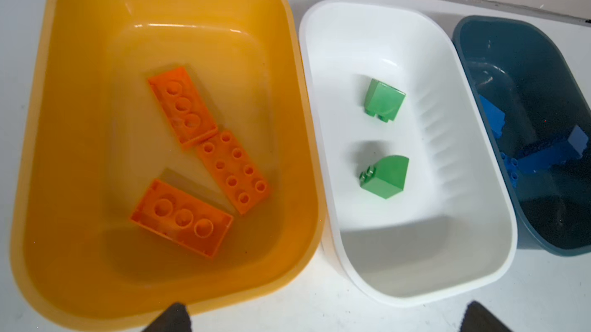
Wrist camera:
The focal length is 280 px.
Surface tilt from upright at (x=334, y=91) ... 90°
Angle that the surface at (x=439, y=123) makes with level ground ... 84°
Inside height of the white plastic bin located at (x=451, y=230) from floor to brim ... 6 centimeters
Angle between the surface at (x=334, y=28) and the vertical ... 9°
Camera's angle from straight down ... 22°
